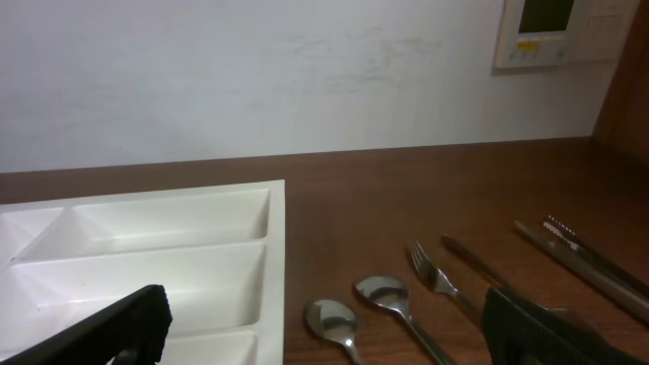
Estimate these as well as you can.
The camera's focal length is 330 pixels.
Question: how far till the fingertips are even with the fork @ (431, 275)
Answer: 191 mm along the approach axis.

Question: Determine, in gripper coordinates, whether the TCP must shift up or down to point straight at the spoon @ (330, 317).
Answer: For pointing at the spoon @ (330, 317), the required vertical shift in the gripper frame is down.

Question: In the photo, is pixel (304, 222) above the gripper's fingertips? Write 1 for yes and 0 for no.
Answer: 1.

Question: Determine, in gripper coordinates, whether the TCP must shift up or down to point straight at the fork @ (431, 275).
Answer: In the gripper's frame, pointing straight at the fork @ (431, 275) requires the gripper to move down.

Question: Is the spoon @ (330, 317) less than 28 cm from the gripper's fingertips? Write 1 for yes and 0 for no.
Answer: 1

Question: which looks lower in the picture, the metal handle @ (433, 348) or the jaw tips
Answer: The metal handle @ (433, 348) is lower in the picture.

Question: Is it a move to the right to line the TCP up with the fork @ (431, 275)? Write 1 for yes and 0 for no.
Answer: 1

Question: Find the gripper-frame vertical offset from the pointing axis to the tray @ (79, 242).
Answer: The gripper's vertical error to the tray @ (79, 242), expressed in its own frame, is 159 mm down.

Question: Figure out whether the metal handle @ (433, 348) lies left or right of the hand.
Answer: It's right for the metal handle @ (433, 348).

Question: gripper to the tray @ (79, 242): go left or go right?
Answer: Left for the tray @ (79, 242).

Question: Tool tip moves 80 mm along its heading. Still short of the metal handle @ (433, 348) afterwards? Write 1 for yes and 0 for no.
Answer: 1

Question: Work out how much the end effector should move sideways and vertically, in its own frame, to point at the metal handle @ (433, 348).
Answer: Go 90 mm to the right and 161 mm down.

